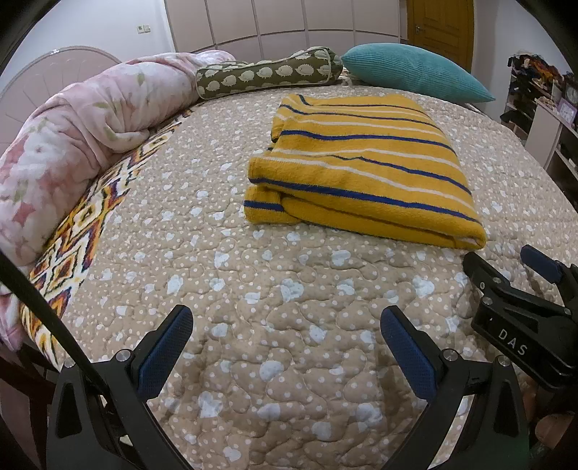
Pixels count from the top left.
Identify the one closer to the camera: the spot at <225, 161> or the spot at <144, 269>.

spot at <144, 269>

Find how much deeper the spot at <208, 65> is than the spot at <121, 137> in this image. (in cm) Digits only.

11.7

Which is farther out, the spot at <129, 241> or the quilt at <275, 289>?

spot at <129, 241>

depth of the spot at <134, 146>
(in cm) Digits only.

41.4

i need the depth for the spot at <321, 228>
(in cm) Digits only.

18.3

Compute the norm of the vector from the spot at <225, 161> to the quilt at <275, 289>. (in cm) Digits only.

20.7

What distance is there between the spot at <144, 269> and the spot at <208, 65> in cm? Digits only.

62.9

